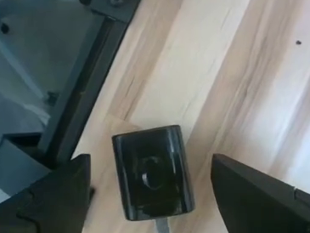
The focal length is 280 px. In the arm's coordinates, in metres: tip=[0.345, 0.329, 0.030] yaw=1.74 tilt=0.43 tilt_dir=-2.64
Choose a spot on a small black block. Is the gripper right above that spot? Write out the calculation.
Small black block: pixel (151, 172)
Where the gripper would land: (153, 161)
Offset right in the image ~ -0.001 m
Offset up in the image ~ -0.005 m
Image right, in the arm's axes = (cos(yaw), sin(yaw)) = (cos(1.74), sin(1.74)) = (-0.168, 0.986)
Image up, in the arm's axes = (-sin(yaw), cos(yaw)) = (-0.986, -0.168)
Move = offset right * image right + offset up * image up = -0.001 * (-0.168, 0.986) + (-0.005) * (-0.986, -0.168) = (0.005, 0.000) m
Target = tip + move = (0.345, 0.329) + (0.005, 0.000) = (0.350, 0.329) m
Length of the move = sqrt(0.005**2 + 0.000**2) = 0.005 m
Lined up (within 0.02 m)? 0.005 < 0.02, so yes
